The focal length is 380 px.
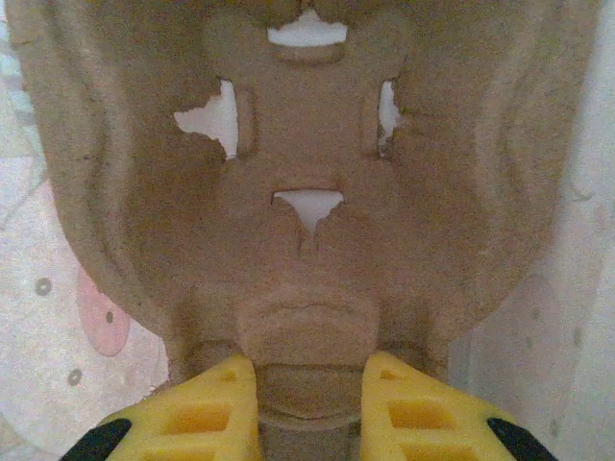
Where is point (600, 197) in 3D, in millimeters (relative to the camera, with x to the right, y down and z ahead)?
(93, -12, 119)

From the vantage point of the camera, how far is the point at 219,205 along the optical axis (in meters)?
0.11

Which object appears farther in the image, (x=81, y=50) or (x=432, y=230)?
(x=432, y=230)

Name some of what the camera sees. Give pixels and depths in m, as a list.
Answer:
- pulp carrier [307,145]: 0.113 m

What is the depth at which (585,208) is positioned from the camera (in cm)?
12.0

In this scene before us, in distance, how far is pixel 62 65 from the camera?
67 millimetres

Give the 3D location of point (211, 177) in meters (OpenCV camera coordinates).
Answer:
(-0.027, -0.016, 0.108)

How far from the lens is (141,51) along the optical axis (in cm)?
7.8

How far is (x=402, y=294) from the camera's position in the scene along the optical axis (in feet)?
0.31

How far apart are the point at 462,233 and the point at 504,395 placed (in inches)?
3.62

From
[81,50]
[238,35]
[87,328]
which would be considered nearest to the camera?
[81,50]

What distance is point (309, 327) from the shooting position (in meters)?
0.09

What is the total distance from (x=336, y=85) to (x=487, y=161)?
0.05 meters

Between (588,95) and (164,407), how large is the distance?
5.32 inches

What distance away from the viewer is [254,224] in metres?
0.11

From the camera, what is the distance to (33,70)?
66 millimetres

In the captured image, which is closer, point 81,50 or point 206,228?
point 81,50

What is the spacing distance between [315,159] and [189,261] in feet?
0.16
